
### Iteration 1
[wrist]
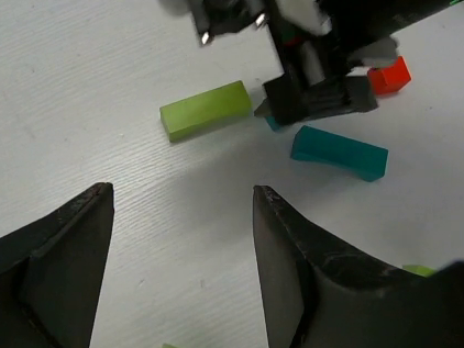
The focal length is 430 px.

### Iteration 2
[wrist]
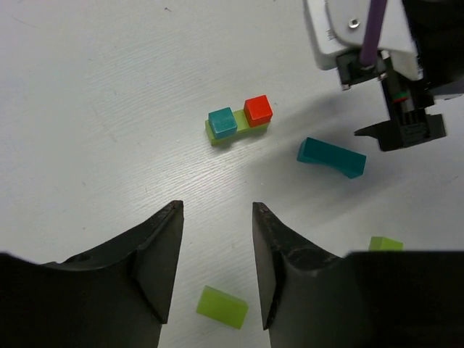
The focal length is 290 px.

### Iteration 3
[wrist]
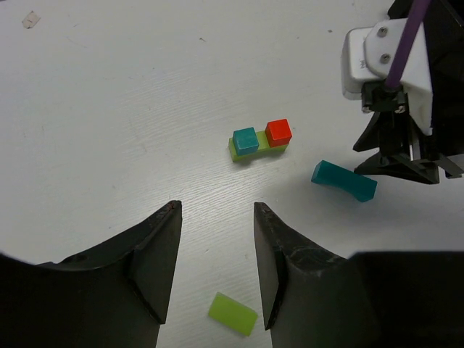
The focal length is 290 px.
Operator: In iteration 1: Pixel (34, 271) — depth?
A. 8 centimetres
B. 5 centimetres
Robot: A
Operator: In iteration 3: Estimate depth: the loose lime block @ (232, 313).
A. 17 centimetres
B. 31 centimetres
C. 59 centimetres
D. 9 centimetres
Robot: B

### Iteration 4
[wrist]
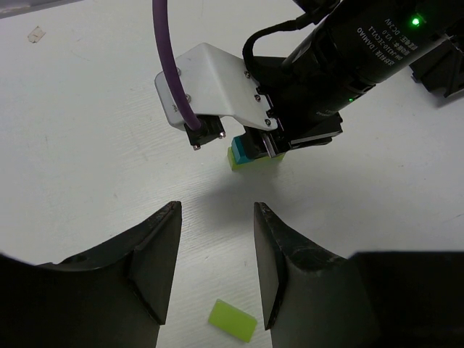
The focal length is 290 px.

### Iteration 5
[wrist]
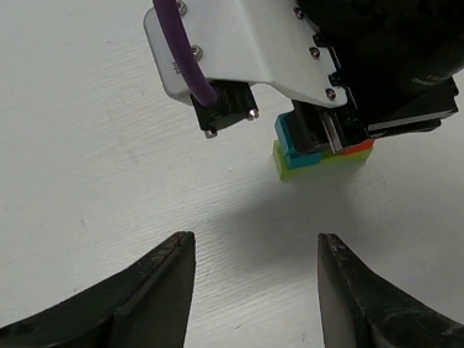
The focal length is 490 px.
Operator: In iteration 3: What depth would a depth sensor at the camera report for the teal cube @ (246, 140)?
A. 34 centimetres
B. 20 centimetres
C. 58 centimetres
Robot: A
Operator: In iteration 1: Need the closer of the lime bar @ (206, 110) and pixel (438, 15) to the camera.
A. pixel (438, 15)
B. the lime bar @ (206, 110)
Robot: B
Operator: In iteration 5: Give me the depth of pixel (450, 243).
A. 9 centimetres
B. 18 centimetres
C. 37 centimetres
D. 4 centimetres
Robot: C
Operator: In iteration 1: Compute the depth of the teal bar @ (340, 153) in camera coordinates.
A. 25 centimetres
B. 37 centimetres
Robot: B
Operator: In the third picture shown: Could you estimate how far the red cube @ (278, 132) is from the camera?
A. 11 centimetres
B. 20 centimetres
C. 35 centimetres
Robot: C
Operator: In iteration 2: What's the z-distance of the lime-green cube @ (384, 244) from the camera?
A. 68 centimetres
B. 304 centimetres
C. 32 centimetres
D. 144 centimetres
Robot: C
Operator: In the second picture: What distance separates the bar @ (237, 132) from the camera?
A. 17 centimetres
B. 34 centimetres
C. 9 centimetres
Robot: B
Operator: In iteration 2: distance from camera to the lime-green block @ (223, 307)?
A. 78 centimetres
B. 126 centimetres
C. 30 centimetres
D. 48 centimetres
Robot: C
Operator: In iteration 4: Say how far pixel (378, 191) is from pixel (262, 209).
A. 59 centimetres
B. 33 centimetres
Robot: B
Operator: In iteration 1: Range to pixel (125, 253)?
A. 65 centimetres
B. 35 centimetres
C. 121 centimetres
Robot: B
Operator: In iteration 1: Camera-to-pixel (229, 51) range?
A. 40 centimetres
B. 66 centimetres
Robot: A
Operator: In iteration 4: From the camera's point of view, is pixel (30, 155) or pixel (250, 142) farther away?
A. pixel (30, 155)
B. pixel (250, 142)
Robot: A
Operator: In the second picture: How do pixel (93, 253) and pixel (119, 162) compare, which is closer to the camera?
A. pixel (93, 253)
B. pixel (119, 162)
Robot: A
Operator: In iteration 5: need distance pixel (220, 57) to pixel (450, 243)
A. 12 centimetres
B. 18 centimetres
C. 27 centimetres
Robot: C
